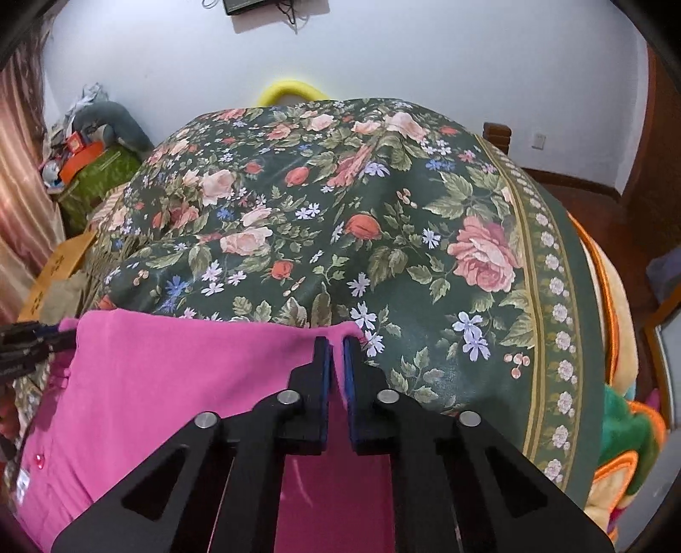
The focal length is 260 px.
Can you see the bedspread? Answer yes or no. Yes.
